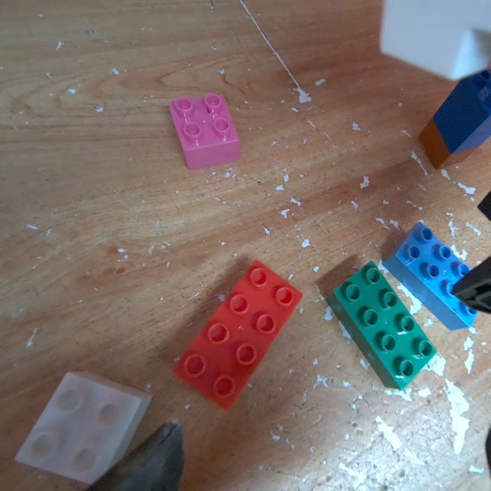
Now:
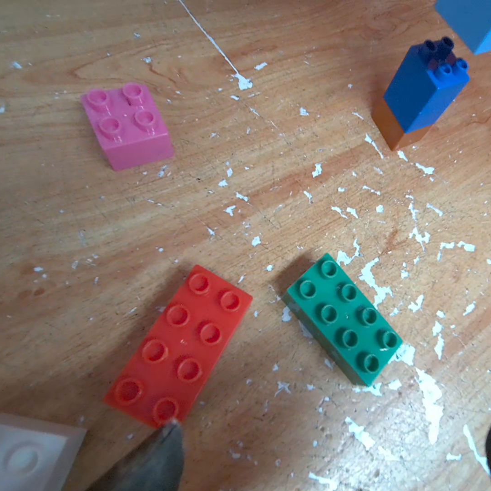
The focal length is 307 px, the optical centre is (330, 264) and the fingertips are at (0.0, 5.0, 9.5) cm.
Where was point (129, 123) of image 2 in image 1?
[207, 128]
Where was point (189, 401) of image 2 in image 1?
[243, 381]
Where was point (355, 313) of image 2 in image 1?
[394, 319]
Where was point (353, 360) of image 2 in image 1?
[390, 363]
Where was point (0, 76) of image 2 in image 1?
[101, 80]
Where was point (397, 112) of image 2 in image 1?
[445, 133]
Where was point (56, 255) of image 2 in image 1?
[136, 240]
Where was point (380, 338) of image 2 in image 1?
[416, 346]
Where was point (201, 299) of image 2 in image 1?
[260, 291]
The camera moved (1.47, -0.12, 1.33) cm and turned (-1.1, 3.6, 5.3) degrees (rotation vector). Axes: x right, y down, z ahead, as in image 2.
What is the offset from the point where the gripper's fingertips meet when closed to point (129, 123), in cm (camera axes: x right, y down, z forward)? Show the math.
Match in image 1: (207, 128)
Lens distortion: small
With the camera's turn undone = (207, 128) rotated by (1.1, -3.6, -5.3) degrees = (170, 130)
Parallax in x = 170 - 129 = 41 px
Pixels from centre = 170 - 330 = -160 px
Depth = (focal length * move right - pixels from centre * move ahead) / parallax = (307 * 1.47 - (-160) * 1.33) / 41 = (451.29 - (-212.8)) / 41 = 664.09 / 41 = 16.2 cm
Right of the camera: about -10.7 cm
Down from the camera: about -7.0 cm
From the fingertips = (right, down, depth) - fingertips = (-10.7, -7.0, 16.2) - (0.0, 5.0, 9.5) = (-10.7, -12.0, 6.7) cm
Between the fingers? no
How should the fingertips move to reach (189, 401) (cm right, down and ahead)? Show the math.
Match in image 1: (243, 381)
Lens distortion: small
With the camera's turn undone = (243, 381) rotated by (1.1, -3.6, -5.3) degrees = (234, 385)
Parallax in x = 234 - 189 = 45 px
Pixels from centre = 234 - 330 = -96 px
Depth = (focal length * move right - pixels from centre * move ahead) / parallax = (307 * 1.47 - (-96) * 1.33) / 45 = (451.29 - (-127.68)) / 45 = 578.97 / 45 = 12.9 cm
Right of the camera: about -5.9 cm
Down from the camera: about 5.4 cm
From the fingertips = (right, down, depth) - fingertips = (-5.9, 5.4, 12.9) - (0.0, 5.0, 9.5) = (-5.9, 0.4, 3.4) cm
Between the fingers? no
